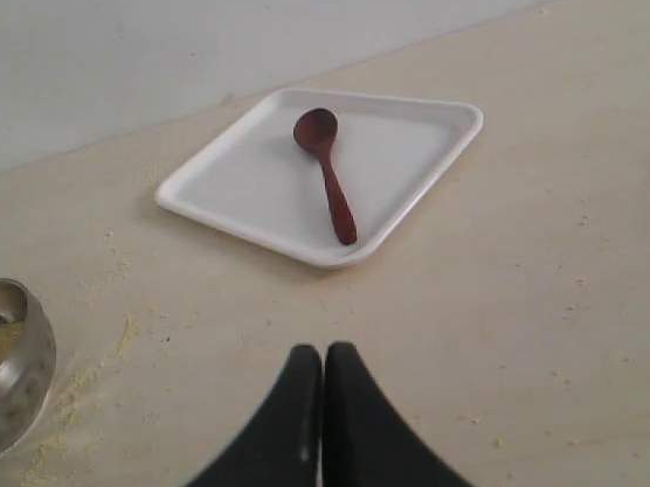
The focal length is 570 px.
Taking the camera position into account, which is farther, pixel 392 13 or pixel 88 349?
pixel 392 13

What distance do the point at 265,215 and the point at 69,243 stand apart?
207mm

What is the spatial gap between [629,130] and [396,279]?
19.3cm

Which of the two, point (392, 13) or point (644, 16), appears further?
point (392, 13)

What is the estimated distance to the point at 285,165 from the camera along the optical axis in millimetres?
512

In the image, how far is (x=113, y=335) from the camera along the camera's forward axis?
16.55 inches

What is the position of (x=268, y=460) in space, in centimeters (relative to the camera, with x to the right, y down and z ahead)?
(-0.7, 2.8, 7.5)

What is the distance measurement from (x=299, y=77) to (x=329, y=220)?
0.891 feet

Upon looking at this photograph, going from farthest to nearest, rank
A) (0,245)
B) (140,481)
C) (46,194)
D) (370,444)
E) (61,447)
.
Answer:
(46,194), (0,245), (61,447), (140,481), (370,444)

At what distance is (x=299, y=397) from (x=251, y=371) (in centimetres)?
26.6

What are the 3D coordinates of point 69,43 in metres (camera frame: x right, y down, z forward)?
(-0.275, -0.215, 0.621)

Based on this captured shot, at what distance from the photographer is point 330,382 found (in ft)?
0.323

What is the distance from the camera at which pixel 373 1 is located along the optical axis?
1.915ft

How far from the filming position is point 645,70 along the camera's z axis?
43.9cm

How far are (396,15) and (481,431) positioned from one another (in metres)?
0.454

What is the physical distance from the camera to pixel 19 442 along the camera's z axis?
0.374m

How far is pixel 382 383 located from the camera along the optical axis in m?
0.313

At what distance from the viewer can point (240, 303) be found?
1.312ft

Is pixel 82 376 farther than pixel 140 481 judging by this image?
Yes

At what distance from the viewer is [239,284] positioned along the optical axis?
1.362 feet

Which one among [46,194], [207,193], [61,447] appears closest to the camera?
[61,447]

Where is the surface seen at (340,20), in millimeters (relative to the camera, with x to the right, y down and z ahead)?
(16, -233, 598)

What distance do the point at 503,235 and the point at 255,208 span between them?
0.678 feet
